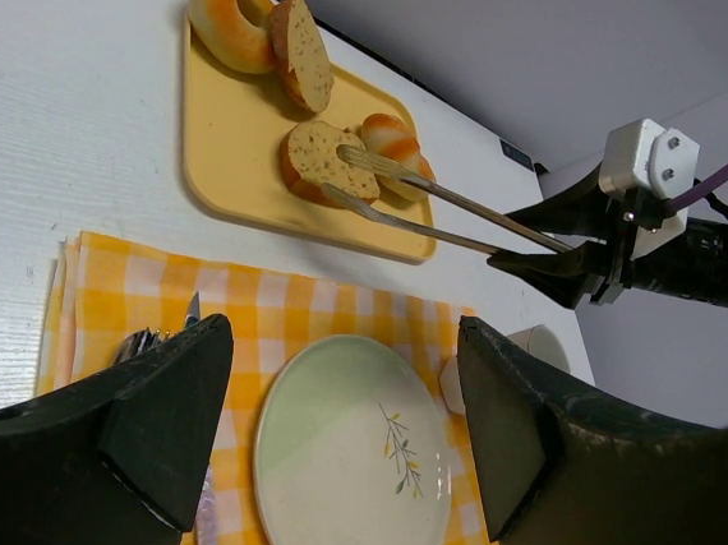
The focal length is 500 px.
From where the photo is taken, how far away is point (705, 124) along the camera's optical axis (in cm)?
78.7

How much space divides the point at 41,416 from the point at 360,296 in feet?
1.306

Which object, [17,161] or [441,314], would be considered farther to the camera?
[441,314]

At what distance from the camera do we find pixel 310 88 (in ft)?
1.583

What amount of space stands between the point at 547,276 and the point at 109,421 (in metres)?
0.370

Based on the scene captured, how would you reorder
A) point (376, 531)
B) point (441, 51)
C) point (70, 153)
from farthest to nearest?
point (441, 51), point (376, 531), point (70, 153)

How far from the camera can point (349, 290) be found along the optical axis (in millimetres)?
455

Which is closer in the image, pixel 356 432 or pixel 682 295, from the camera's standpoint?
pixel 682 295

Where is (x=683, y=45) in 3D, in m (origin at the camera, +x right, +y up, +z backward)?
(0.445, 0.316, -0.691)

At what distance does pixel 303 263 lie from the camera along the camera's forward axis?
448mm

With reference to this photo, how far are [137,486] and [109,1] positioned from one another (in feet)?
1.426

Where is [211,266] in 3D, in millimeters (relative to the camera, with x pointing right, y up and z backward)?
(-113, 5, -370)

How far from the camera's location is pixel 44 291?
0.972 ft

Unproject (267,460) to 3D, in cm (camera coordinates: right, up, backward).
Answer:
(-6.8, -13.3, -35.3)

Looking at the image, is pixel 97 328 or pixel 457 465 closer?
pixel 97 328

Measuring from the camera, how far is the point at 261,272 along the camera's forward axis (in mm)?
396

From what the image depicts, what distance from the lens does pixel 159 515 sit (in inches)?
3.77

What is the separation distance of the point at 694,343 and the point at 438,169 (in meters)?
0.478

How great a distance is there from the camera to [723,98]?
2.540ft

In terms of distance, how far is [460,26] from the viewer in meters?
0.658

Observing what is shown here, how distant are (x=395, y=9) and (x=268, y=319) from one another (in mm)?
452

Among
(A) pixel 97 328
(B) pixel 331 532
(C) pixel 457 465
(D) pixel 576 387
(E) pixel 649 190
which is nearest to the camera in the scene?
(D) pixel 576 387

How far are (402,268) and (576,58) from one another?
432 millimetres
